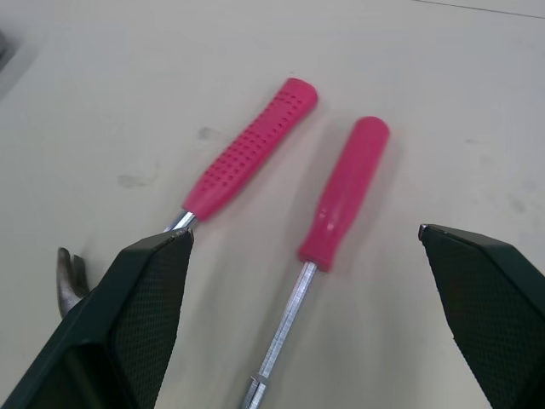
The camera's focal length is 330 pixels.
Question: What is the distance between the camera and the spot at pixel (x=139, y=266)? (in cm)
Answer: The distance from the camera to the spot at pixel (x=139, y=266) is 6.8cm.

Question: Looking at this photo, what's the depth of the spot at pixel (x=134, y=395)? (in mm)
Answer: From the viewpoint of this photo, the spot at pixel (x=134, y=395) is 61mm away.

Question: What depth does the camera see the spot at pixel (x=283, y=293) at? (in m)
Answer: The estimated depth of the spot at pixel (x=283, y=293) from the camera is 0.154m.

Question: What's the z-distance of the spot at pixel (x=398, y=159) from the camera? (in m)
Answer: The distance between the lens and the spot at pixel (x=398, y=159) is 0.177m.

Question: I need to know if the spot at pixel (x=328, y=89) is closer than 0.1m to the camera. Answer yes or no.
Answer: No

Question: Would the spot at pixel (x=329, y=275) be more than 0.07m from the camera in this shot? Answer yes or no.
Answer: Yes

